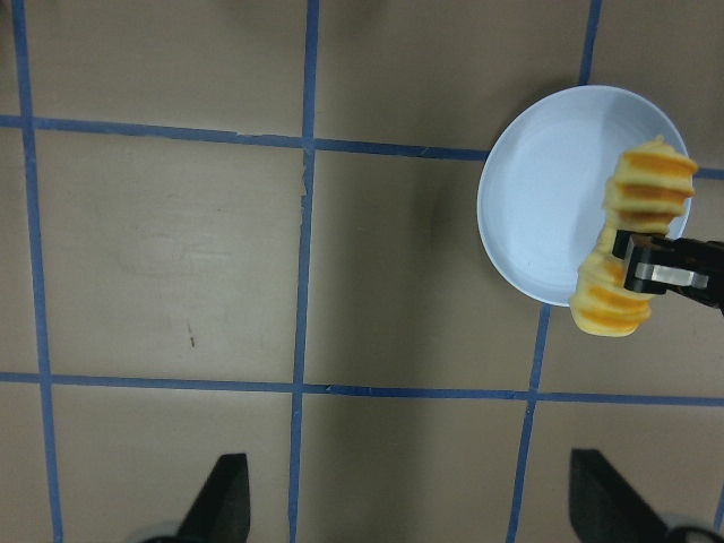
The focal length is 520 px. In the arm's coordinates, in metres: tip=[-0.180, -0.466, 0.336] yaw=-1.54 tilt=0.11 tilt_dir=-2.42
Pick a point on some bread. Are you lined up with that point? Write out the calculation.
Bread: at (612, 303)
Where the gripper would land: (355, 263)
Error right in the picture: about 0.168 m
Error up in the picture: about -0.006 m
Picture right, in the arm's axes = (cos(yaw), sin(yaw)) = (cos(-1.54), sin(-1.54)) = (0.031, -1.000)
Picture up, in the arm's axes = (-sin(yaw), cos(yaw)) = (1.000, 0.031)
Move = error right * picture right + error up * picture up = 0.168 * (0.031, -1.000) + (-0.006) * (1.000, 0.031) = (-0.001, -0.168) m
Goal = tip + move = (-0.180, -0.466) + (-0.001, -0.168) = (-0.181, -0.634) m
Length of the move = sqrt((-0.001)^2 + (-0.168)^2) = 0.168 m
Lined up (within 0.02 m)? 0.168 >= 0.02, so no
